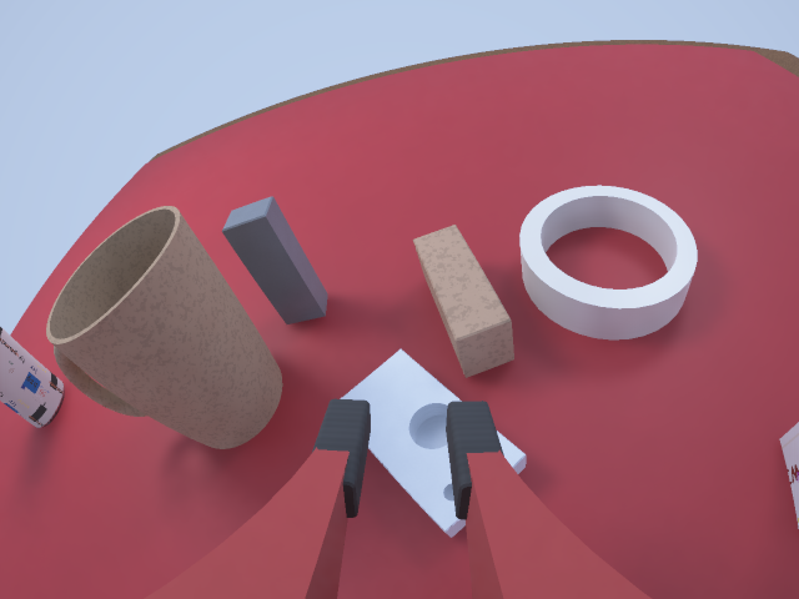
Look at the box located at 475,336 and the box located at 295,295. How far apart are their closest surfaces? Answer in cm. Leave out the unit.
6

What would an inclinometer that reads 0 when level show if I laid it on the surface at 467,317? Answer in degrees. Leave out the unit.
0

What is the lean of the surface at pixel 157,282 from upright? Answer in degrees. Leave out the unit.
1

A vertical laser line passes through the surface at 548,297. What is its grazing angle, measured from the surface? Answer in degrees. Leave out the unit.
0

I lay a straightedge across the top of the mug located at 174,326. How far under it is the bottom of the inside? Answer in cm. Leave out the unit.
11

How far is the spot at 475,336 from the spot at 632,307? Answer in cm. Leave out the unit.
7

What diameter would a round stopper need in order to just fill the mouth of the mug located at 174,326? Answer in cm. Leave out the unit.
8

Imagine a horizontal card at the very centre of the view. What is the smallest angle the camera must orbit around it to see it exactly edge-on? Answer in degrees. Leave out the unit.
45

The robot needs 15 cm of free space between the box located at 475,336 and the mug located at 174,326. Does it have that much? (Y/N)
N.

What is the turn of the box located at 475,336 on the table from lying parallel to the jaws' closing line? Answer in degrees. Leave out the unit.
76

